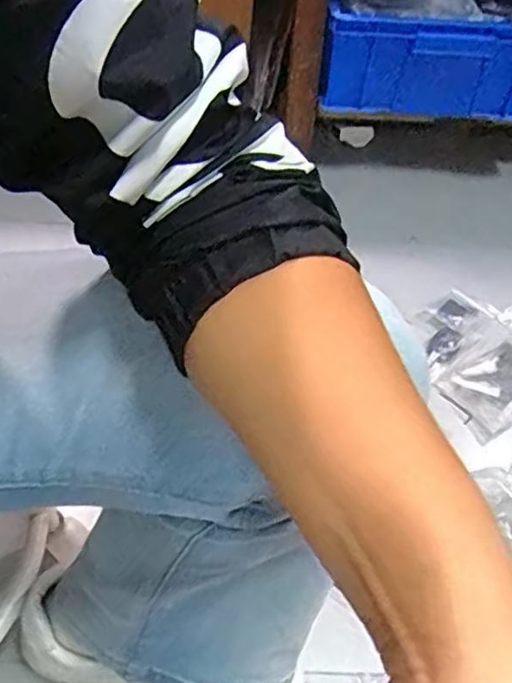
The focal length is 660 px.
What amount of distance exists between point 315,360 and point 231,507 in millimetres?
116

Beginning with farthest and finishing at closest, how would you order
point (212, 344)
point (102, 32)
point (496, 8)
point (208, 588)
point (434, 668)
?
point (496, 8) → point (208, 588) → point (212, 344) → point (102, 32) → point (434, 668)

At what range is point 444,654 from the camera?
0.159 meters

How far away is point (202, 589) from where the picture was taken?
0.394m

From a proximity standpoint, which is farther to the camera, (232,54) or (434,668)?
(232,54)

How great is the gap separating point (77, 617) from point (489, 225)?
0.989 meters

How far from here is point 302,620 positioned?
0.453m

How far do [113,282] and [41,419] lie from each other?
2.98 inches

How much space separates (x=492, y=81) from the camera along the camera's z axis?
3.207 feet

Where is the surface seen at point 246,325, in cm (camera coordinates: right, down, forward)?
(-0.3, -0.6, 22.9)

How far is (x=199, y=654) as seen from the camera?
463 millimetres

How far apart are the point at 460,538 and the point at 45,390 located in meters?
0.215

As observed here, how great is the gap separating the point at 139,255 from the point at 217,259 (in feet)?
0.113

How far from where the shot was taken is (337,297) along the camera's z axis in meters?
0.230

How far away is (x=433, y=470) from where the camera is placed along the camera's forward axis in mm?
188

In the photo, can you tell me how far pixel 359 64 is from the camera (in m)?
0.973

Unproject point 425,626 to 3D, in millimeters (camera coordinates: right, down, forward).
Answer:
(41, 69, 165)

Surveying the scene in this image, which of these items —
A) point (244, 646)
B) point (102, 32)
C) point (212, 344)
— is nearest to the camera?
point (102, 32)

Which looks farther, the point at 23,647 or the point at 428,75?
the point at 428,75

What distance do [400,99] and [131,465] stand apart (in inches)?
33.69

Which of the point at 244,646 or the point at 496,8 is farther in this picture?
the point at 496,8

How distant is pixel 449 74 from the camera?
97.1 centimetres

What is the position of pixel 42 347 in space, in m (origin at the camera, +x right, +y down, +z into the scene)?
(-0.106, 0.003, 0.324)
